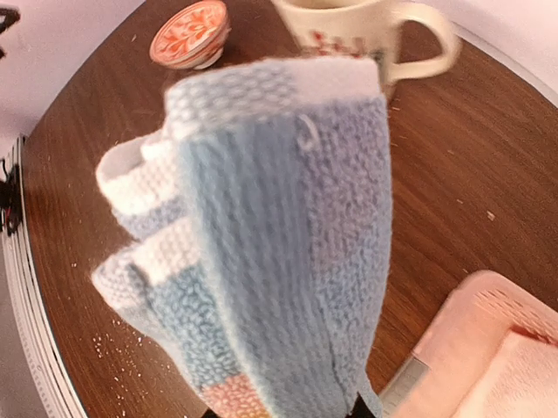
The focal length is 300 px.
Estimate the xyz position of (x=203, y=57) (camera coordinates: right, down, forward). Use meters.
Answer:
(-0.098, -0.185, 0.325)

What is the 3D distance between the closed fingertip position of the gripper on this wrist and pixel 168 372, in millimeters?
245

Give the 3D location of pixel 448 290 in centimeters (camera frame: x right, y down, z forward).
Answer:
(13.7, 6.9, 21.3)

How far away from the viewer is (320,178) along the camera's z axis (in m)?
0.048

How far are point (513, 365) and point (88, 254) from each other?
48.8 centimetres

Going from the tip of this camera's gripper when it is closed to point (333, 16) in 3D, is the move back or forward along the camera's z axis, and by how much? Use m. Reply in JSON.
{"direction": "forward", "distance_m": 0.064}

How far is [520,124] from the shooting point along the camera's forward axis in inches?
8.87

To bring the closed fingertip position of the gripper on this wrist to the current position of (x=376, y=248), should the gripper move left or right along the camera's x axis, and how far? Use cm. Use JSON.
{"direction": "right", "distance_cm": 1.8}

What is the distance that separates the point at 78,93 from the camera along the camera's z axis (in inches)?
19.20

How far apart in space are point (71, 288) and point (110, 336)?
0.111m

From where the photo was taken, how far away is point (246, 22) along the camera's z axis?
0.375m

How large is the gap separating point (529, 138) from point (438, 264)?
0.165 metres

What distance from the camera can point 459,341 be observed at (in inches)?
7.69

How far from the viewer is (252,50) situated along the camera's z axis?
35.1 cm

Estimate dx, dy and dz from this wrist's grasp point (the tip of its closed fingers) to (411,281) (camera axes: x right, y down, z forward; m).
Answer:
(0.105, 0.007, 0.133)

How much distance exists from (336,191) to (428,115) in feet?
0.858

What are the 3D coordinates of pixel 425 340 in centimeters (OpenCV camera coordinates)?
(11.4, 10.7, 20.1)

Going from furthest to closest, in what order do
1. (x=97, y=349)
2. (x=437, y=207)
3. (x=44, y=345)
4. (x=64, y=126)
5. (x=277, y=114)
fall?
(x=64, y=126) → (x=44, y=345) → (x=97, y=349) → (x=437, y=207) → (x=277, y=114)

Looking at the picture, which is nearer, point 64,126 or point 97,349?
point 97,349

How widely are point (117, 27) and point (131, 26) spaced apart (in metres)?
0.071

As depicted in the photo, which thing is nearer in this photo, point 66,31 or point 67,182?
point 67,182

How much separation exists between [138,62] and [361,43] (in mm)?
427

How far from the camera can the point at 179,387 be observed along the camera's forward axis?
0.844ft

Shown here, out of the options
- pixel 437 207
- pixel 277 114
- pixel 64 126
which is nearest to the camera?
pixel 277 114

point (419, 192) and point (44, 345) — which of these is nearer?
point (419, 192)

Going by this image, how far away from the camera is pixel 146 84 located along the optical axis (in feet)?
1.322

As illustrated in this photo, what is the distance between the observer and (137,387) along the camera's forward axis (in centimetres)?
27.1
